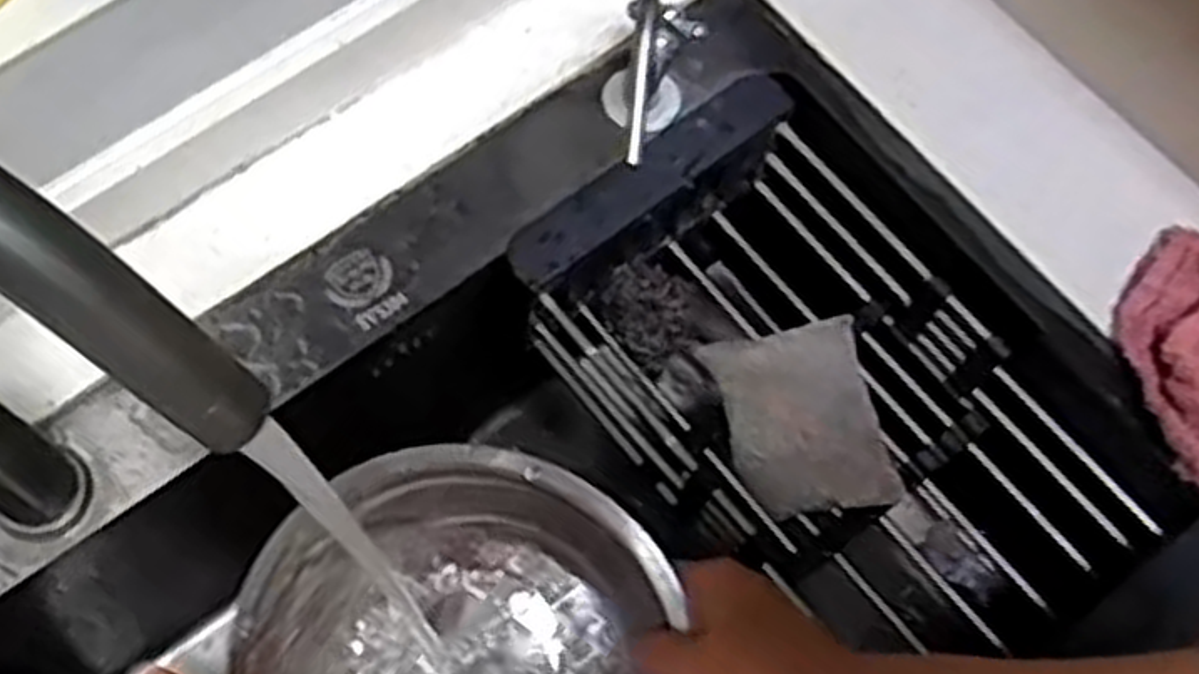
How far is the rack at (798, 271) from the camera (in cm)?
68.7
